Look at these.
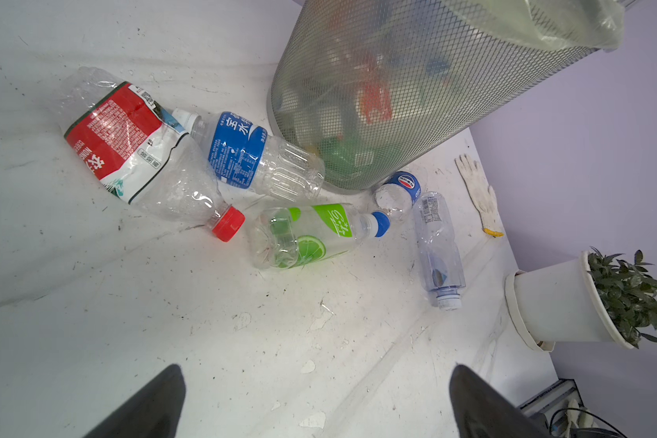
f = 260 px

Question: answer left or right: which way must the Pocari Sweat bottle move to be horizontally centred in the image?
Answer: left

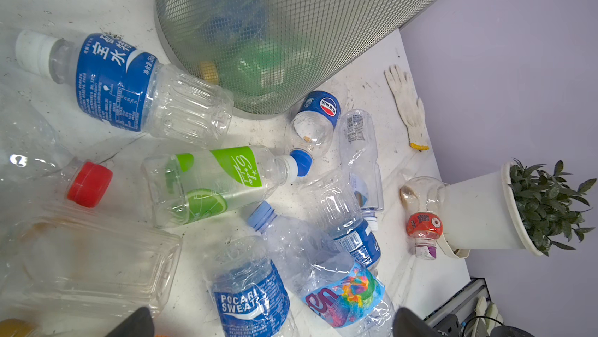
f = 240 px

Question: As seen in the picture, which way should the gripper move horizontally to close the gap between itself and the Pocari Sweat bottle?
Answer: left

